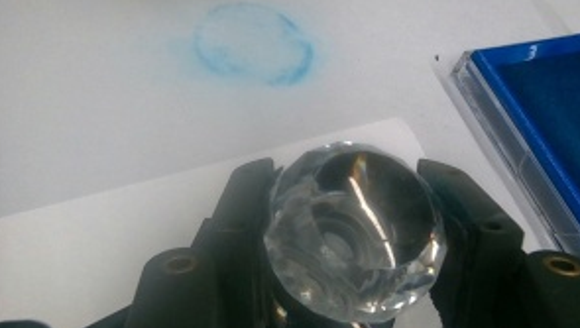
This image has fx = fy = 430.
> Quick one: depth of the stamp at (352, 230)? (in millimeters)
81 mm
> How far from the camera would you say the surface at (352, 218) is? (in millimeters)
82 mm
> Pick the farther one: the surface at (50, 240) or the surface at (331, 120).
the surface at (331, 120)
